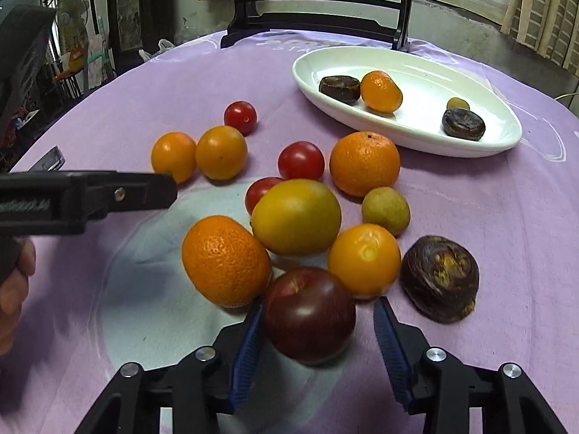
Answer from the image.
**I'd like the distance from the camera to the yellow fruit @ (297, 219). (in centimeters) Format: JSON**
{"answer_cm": 11}

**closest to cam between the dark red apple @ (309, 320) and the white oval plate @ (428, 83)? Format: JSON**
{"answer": "dark red apple"}

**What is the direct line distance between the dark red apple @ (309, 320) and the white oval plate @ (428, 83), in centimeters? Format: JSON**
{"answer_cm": 35}

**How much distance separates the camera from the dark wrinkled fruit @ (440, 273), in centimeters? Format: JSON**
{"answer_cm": 11}

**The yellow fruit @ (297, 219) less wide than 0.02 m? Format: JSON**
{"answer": false}

